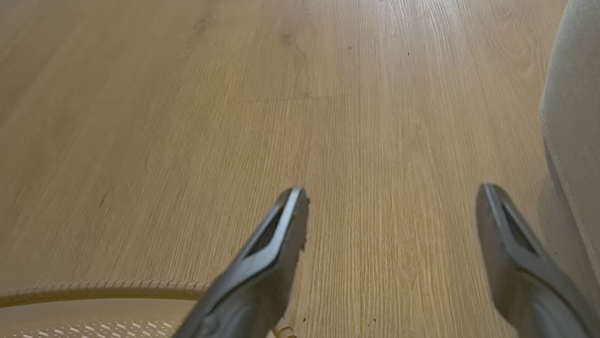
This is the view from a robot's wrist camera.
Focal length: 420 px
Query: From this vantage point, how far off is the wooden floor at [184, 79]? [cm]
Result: 71.0 centimeters
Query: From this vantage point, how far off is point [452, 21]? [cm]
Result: 65.4 centimeters
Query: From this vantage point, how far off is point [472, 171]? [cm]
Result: 48.0 centimeters
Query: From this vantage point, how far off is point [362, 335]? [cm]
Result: 40.9 centimeters
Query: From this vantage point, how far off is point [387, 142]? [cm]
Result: 53.7 centimeters
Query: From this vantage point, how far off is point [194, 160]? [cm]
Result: 59.8 centimeters
